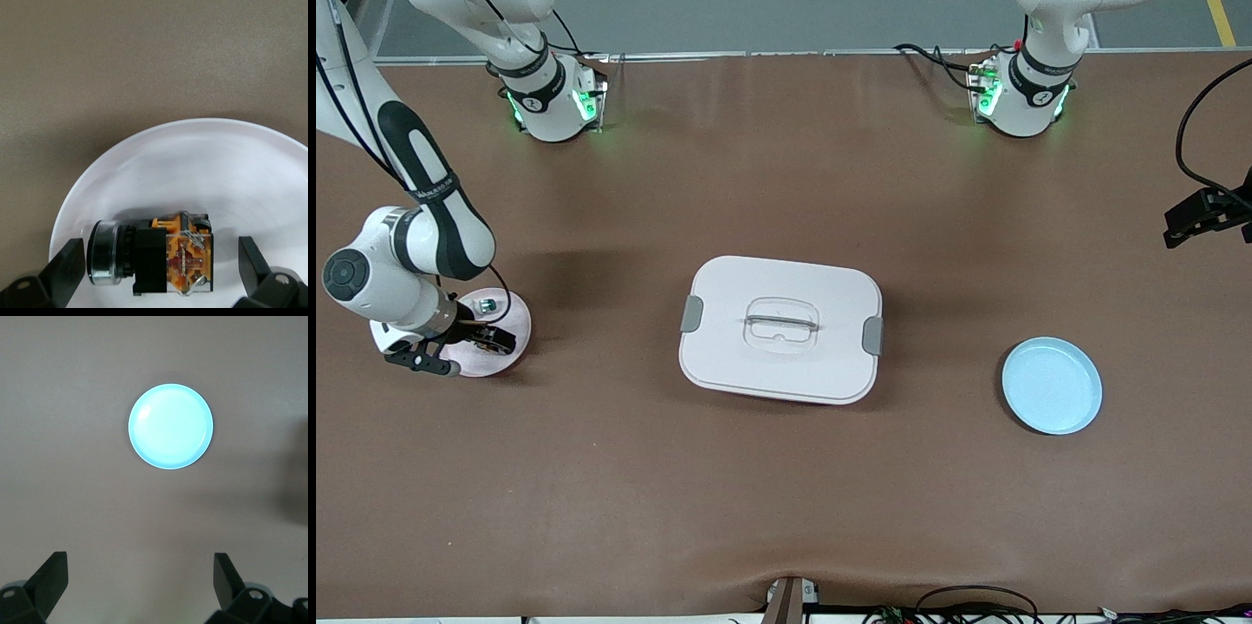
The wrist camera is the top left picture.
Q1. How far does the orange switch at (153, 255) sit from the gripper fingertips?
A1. Approximately 2.6 centimetres.

